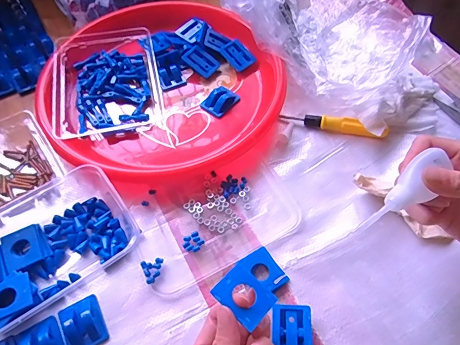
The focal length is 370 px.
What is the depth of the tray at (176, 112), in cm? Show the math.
Opposite edges: (34, 97), (286, 97)
Real size ≈ 32.2 cm
Apparent size = 286 - 34 = 252 px
Depth = focal length · real size / apparent size = 370 · 32.2 / 252 = 47.3 cm
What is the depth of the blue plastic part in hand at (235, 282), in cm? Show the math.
Opposite edges: (224, 277), (264, 317)
Real size ≈ 4.1 cm
Apparent size = √((264 - 224)² + (317 - 277)²) = 57 px
Depth = focal length · real size / apparent size = 370 · 4.1 / 57 = 26.6 cm
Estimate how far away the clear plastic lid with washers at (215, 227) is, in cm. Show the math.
Opposite edges: (142, 255), (281, 179)
Real size ≈ 16.7 cm
Apparent size = √((281 - 142)² + (255 - 179)²) = 158 px
Depth = focal length · real size / apparent size = 370 · 16.7 / 158 = 39.1 cm
